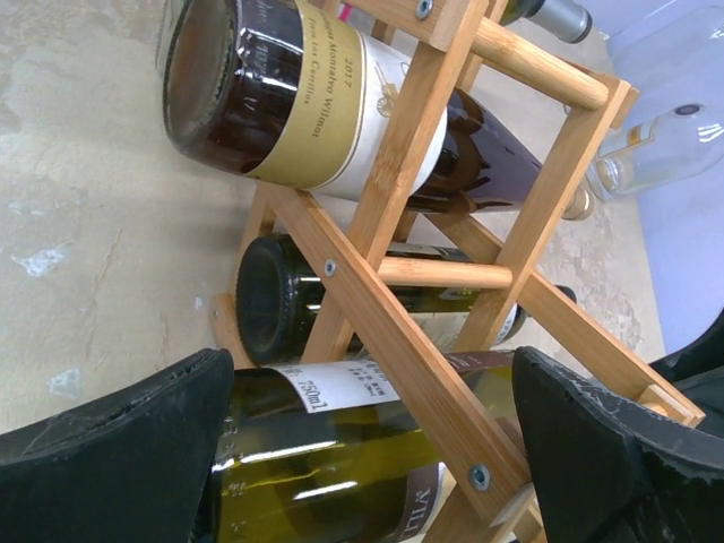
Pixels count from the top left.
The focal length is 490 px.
[INFO] TCP lateral offset to the rack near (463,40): 3.1 cm right
